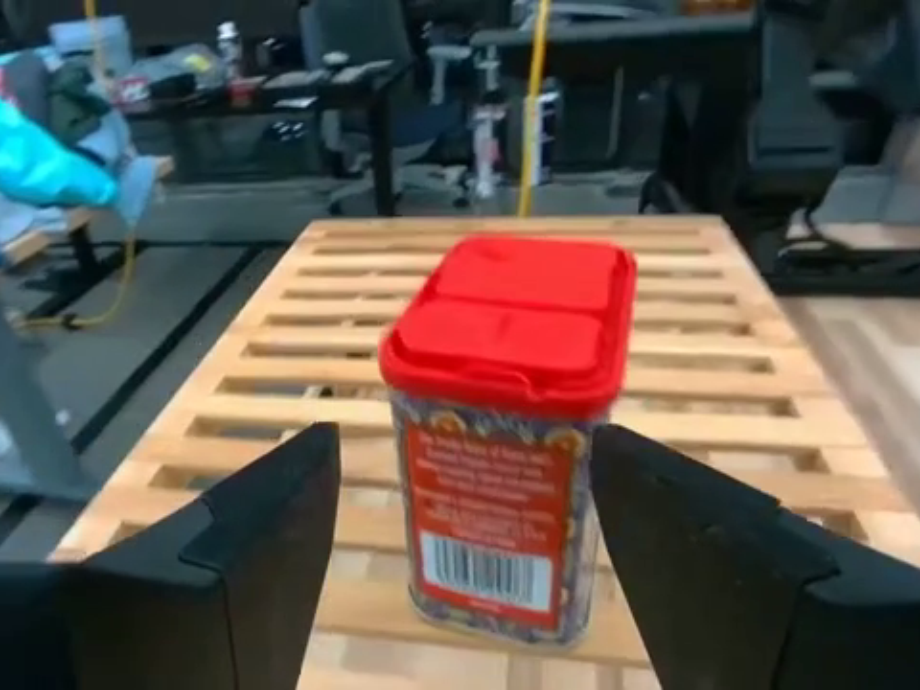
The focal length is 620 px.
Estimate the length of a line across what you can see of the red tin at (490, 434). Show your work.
Physical size ≈ 10.0 cm
Edges: (463, 628), (519, 239)
Apparent size = √((519 - 463)² + (628 - 239)²) = 393 px
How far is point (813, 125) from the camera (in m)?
0.536
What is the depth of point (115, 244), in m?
2.956
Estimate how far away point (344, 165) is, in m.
3.201
